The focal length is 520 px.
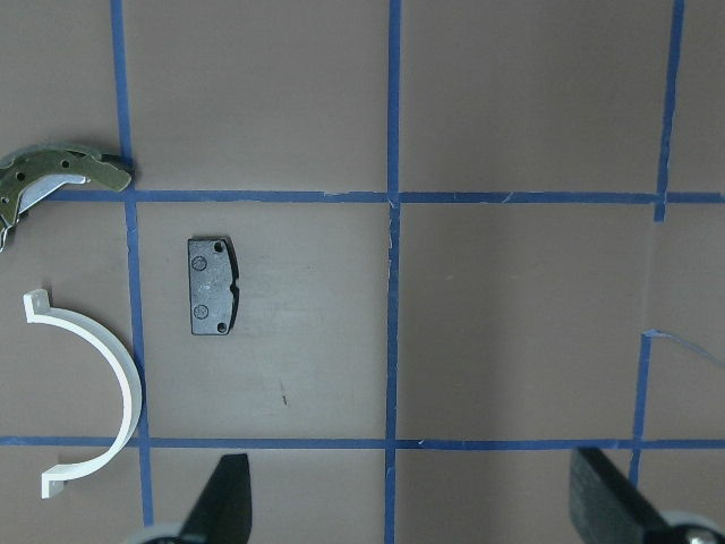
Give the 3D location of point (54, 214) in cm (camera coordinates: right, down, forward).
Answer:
(-28.6, -5.2, 47.8)

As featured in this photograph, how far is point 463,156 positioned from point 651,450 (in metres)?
0.341

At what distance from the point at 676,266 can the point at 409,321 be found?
0.252 meters

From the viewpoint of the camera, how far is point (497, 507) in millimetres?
522

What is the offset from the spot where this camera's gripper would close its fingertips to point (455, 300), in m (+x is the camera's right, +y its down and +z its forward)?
(0.071, -0.031, 0.329)

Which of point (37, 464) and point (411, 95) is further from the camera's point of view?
point (37, 464)

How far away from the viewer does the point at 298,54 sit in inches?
17.95

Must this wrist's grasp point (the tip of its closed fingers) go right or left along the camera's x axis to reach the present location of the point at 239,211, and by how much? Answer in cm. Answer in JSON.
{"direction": "left", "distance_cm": 12.8}

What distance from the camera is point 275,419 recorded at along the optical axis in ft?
1.668

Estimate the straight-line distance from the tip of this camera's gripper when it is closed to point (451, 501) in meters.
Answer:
0.406

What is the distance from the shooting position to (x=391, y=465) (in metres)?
0.515

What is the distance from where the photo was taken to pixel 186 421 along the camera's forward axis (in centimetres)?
50.9

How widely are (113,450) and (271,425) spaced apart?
14.7 cm

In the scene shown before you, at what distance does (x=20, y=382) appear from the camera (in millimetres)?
502

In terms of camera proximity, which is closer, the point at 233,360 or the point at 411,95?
the point at 411,95

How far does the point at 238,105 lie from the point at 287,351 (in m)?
0.229

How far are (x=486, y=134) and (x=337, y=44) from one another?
15.2cm

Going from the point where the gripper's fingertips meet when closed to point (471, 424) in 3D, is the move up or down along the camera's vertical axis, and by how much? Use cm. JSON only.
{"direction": "down", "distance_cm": 9.0}

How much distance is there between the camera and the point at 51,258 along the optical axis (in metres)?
0.484

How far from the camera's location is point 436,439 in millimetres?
511

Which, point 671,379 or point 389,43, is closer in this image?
point 389,43

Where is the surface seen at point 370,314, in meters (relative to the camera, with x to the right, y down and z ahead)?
(0.003, 0.041, 0.492)

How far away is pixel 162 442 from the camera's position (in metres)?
0.512

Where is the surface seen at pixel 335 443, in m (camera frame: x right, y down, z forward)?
(-0.031, 0.169, 0.512)

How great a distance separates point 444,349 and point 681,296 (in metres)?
0.226
